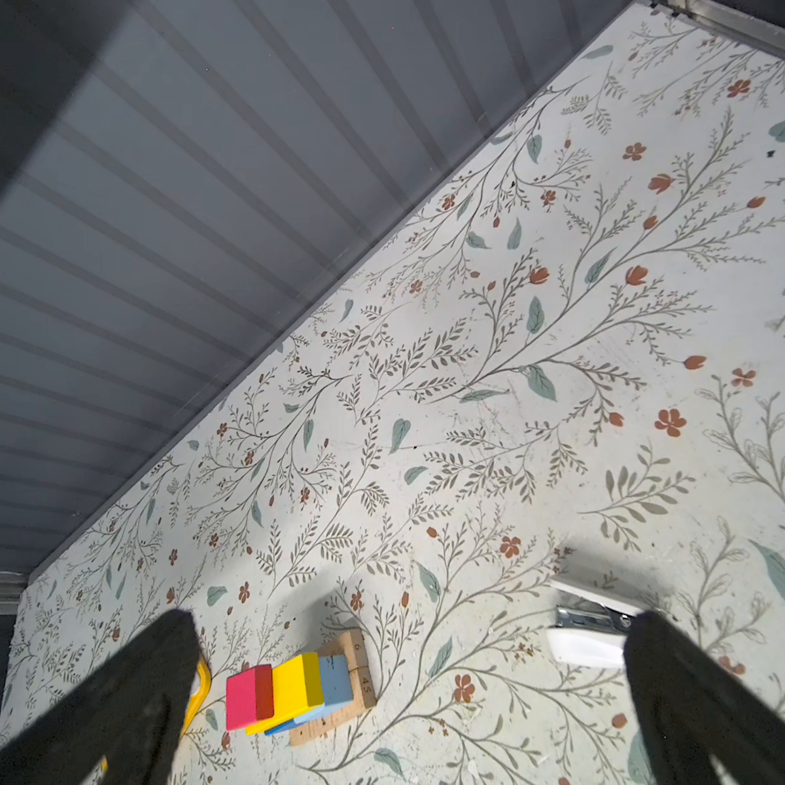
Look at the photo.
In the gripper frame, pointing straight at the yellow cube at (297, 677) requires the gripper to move down.
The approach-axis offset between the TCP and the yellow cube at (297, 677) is 118 mm.
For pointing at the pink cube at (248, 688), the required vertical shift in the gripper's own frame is down.
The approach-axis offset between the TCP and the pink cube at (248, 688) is 116 mm.
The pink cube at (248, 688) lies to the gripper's left.
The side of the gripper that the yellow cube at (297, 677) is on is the left.
